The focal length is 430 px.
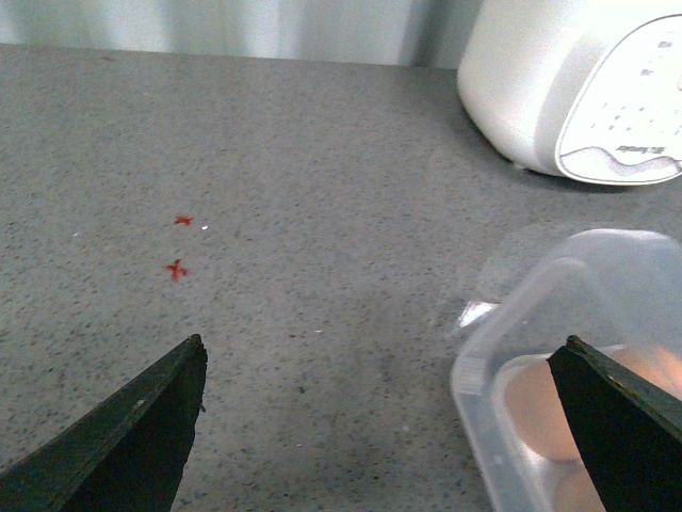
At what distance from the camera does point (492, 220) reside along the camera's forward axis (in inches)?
13.48

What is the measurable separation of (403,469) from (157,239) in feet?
0.673

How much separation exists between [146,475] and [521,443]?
0.498ft

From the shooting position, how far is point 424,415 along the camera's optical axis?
0.219 meters

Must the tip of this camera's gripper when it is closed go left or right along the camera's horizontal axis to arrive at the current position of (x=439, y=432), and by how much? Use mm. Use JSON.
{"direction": "right", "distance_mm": 41}

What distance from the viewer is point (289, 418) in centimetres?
20.9

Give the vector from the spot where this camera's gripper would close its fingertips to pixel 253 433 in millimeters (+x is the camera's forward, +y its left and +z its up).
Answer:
(100, 50, -60)

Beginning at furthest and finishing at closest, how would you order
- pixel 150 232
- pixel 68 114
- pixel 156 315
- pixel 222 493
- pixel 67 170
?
pixel 68 114
pixel 67 170
pixel 150 232
pixel 156 315
pixel 222 493

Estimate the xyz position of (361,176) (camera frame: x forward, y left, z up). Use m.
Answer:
(0.361, -0.018, 0.072)

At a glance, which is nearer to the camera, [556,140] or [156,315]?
[156,315]

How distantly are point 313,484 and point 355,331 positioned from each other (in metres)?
0.087

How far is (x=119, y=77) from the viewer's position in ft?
1.416

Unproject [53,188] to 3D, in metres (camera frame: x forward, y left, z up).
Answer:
(0.303, 0.206, 0.053)

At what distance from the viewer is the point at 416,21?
50.5 centimetres

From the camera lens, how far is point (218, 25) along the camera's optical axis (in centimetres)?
47.3

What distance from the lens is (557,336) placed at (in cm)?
26.4

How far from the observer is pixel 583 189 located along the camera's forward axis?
15.47 inches

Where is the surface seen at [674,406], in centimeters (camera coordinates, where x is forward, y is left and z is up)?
(7.4, -5.8, -2.5)

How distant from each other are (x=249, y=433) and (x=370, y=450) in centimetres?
5.8

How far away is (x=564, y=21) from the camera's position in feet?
0.993

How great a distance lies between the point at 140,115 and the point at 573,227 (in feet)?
1.288

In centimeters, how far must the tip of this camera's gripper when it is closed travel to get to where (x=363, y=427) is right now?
12.4

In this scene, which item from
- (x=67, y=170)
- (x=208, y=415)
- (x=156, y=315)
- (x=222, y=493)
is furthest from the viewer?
(x=67, y=170)

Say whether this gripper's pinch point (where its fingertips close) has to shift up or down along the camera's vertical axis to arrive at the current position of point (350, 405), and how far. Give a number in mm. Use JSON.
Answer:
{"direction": "down", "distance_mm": 52}

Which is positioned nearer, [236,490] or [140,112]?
[236,490]

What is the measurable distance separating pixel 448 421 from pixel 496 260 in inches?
5.38

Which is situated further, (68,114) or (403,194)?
(68,114)
